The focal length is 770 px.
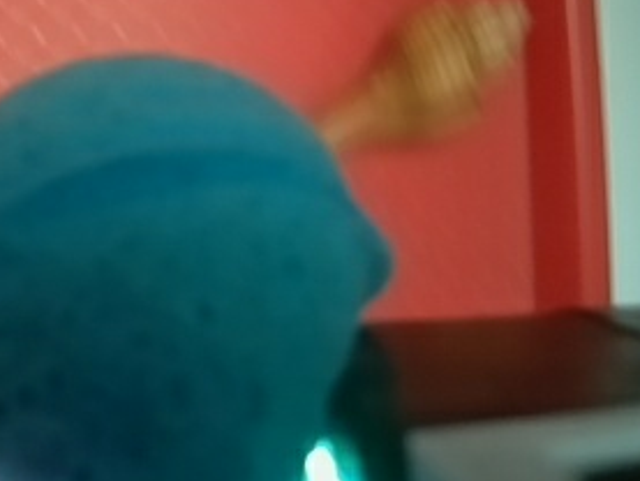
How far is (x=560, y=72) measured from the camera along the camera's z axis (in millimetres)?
258

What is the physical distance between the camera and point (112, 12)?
221 millimetres

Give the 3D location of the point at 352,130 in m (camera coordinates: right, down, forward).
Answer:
(0.011, -0.034, 0.243)

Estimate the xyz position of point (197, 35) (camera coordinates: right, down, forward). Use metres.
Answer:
(-0.037, -0.063, 0.231)

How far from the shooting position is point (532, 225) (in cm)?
27.2

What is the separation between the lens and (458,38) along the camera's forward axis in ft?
0.781

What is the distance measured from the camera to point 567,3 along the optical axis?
0.830 ft

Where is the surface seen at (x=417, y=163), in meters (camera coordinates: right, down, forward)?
(0.032, -0.025, 0.258)

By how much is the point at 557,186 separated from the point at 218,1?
0.125 m

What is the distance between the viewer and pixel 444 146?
0.855ft

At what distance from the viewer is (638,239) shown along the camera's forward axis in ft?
0.929

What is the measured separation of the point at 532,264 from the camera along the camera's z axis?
0.899 feet

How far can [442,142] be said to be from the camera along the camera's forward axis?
0.260 meters
